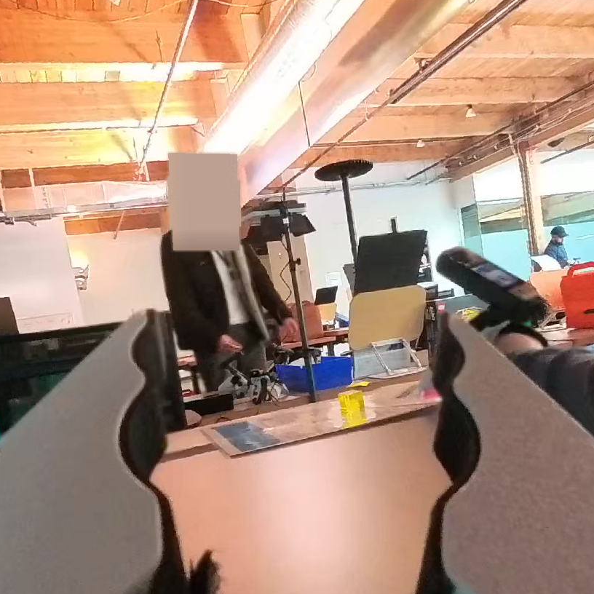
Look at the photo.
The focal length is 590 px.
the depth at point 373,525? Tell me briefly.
About 361 millimetres.
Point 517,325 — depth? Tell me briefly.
Around 609 millimetres.
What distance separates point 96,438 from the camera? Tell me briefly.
The camera is 91 millimetres from point 96,438.
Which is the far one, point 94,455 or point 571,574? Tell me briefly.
Point 94,455, I'd say.
